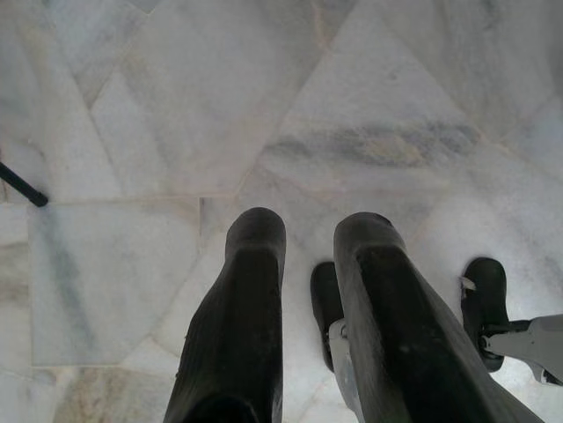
camera-to-pixel column 371, row 143 distance: 24.9 inches
camera range to pixel column 130, row 114: 26.0 inches
measured distance pixel column 543, row 305 to pixel column 371, row 143: 16.0 inches
line length pixel column 252, row 71 to pixel column 64, row 23: 14.8 inches
